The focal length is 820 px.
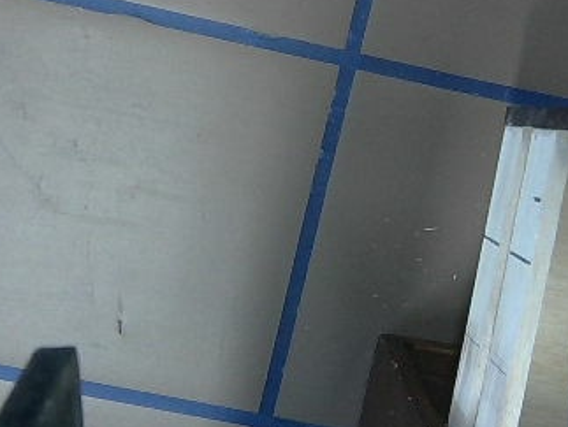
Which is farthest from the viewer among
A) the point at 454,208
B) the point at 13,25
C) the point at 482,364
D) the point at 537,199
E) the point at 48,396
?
the point at 454,208

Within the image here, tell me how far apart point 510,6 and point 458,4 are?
0.03 metres

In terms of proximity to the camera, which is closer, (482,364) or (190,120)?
(482,364)

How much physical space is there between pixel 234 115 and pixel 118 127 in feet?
0.23

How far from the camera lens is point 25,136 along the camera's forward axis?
48.7 centimetres

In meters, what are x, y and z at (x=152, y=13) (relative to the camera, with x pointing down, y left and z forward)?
(-0.118, 0.078, 0.475)

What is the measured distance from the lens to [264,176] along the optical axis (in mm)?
500

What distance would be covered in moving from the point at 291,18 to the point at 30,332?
0.25 m

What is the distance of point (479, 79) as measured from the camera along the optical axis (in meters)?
0.49

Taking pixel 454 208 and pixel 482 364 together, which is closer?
pixel 482 364

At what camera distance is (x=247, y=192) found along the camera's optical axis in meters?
0.50

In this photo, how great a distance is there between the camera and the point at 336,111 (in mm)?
494

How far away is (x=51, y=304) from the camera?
510mm

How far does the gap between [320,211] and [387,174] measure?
47mm

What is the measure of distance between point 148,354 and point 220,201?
0.353ft

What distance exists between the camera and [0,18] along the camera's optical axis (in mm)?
471

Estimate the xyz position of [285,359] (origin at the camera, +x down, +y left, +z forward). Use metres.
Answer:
(0.091, -0.001, 0.526)

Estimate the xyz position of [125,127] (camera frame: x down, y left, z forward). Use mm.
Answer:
(-52, 95, 489)

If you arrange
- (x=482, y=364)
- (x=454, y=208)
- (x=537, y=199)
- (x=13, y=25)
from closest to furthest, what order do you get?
(x=537, y=199) → (x=482, y=364) → (x=13, y=25) → (x=454, y=208)

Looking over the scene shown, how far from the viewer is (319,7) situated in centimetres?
48.0

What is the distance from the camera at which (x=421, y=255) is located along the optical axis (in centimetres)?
51.6

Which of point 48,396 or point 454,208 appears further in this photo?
point 454,208

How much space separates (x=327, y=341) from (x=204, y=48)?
7.80 inches
